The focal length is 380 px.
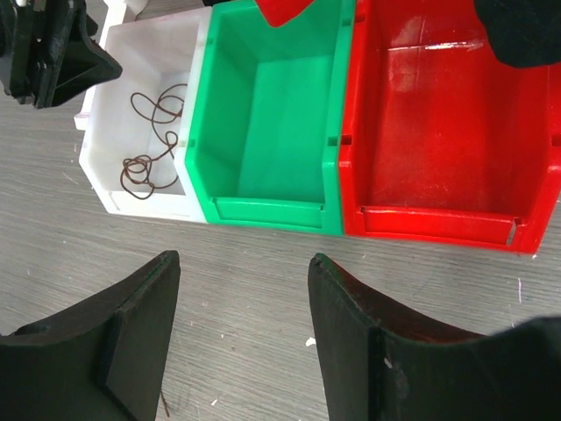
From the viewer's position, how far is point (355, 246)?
316mm

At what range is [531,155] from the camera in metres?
0.238

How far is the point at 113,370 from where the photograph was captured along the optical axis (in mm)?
74

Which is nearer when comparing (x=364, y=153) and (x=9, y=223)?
(x=364, y=153)

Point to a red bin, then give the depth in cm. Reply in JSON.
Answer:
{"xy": [443, 132], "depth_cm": 30.7}

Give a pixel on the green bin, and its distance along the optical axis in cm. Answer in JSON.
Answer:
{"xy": [268, 114], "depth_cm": 36.6}

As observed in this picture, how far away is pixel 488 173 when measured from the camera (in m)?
0.290

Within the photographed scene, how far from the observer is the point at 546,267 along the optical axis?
0.885 ft

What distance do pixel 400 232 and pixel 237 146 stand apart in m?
0.166

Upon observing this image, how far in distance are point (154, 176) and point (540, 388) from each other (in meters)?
0.401

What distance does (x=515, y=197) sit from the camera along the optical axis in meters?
0.263

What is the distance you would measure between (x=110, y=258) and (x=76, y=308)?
34.6 centimetres

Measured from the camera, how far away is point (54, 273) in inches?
16.90

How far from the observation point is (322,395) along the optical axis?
30.1 centimetres

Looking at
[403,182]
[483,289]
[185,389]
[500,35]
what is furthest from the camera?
[185,389]

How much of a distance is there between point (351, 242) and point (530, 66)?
7.41 inches

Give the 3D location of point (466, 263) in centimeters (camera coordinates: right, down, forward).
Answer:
(13.5, 3.9, 28.6)

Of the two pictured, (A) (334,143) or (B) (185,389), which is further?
(B) (185,389)

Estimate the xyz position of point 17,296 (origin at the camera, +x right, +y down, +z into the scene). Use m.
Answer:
(-0.329, 0.107, 0.444)
